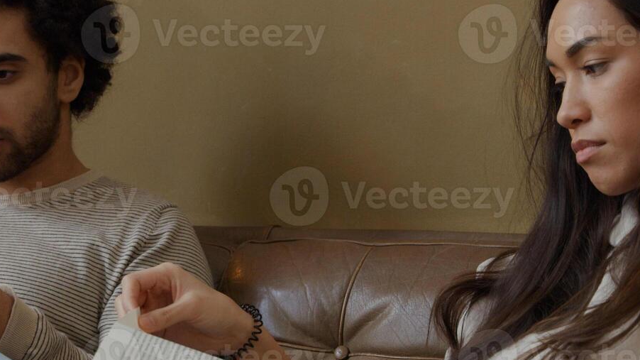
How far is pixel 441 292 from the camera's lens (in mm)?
1458

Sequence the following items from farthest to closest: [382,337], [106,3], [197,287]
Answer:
[106,3] → [382,337] → [197,287]

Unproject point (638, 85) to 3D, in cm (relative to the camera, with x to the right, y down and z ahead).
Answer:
(34, -10, 112)

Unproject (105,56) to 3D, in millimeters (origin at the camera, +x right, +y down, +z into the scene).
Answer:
(-408, -235, 1917)

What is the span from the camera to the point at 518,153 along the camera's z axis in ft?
5.98

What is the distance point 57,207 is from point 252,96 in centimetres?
47

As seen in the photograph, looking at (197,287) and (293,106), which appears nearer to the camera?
(197,287)

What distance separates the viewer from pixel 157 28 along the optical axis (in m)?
2.05

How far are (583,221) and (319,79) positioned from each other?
30.5 inches

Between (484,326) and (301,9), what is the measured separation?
2.98 feet

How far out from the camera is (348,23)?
1.92 meters

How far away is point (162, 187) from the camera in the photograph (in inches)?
81.3

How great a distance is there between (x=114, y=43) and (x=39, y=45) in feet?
0.71

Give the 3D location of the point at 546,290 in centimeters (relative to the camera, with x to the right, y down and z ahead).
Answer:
(27, 13, 122)

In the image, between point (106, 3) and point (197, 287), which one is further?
point (106, 3)

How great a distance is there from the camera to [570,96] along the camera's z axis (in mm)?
1163

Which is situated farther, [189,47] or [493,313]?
[189,47]

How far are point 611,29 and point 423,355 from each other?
64cm

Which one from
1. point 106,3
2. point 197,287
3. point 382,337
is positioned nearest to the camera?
point 197,287

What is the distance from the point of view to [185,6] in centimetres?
203

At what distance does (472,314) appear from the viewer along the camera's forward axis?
1.31m

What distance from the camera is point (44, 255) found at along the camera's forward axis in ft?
5.33

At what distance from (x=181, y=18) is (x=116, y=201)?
0.47 metres
